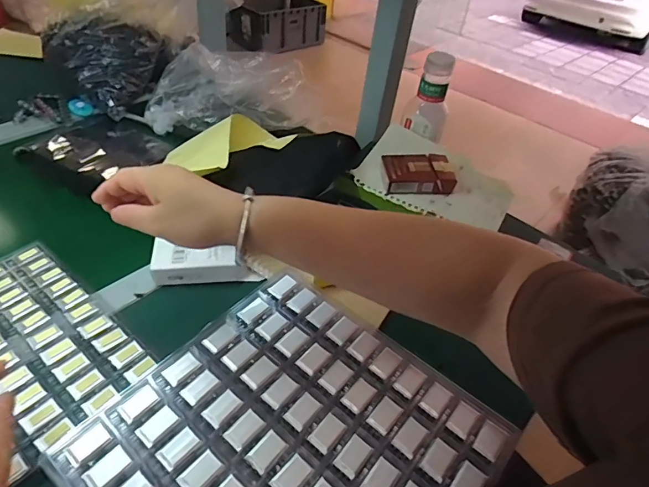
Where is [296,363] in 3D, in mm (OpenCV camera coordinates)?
(-26, 110, 390)

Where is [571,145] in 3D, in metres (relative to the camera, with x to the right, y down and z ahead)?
(1.195, -0.474, 2.072)

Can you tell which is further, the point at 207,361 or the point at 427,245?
the point at 207,361

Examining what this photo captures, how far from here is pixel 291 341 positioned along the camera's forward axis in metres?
0.404

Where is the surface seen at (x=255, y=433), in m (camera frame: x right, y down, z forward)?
(-0.055, 0.152, 0.344)

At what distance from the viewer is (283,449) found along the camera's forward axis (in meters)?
0.338

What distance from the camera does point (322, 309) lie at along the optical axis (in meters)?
0.433

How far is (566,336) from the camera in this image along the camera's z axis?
26.0cm

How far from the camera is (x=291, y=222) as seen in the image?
357 millimetres

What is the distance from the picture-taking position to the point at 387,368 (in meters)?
0.395

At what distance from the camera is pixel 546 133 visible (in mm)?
2136

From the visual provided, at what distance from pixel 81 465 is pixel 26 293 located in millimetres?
253

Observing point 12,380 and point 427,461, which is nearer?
point 427,461

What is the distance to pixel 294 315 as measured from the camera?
42.6 centimetres

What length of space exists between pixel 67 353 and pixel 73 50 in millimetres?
554

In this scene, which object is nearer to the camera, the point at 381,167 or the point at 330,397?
the point at 330,397

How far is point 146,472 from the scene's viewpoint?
1.041ft

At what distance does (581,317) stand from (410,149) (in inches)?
15.89

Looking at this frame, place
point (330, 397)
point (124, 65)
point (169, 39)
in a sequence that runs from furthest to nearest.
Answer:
point (169, 39), point (124, 65), point (330, 397)

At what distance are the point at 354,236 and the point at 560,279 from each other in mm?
154

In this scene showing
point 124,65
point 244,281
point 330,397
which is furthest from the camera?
point 124,65

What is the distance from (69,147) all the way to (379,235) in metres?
0.593

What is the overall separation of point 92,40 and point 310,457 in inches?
29.26
